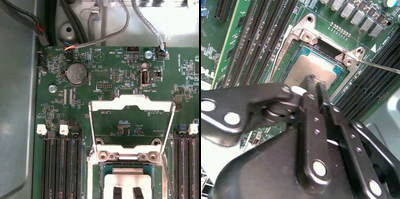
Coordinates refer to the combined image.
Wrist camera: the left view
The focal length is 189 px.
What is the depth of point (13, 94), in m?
0.151
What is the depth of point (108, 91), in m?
0.186
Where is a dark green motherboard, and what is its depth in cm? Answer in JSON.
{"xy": [193, 94], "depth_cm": 18.5}
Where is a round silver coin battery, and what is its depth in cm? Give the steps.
Pixel: (77, 73)
Endpoints: (69, 65), (84, 83)
Span in pixels = sqrt((84 - 69)^2 + (83 - 65)^2) = 23 px
Actual span ≈ 2.2 cm
Distance = focal length * actual span / span in pixels = 189 * 2.2 / 23 = 18.1 cm
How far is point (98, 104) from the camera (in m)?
0.131
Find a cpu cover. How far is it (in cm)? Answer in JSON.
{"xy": [131, 100], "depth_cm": 12.7}
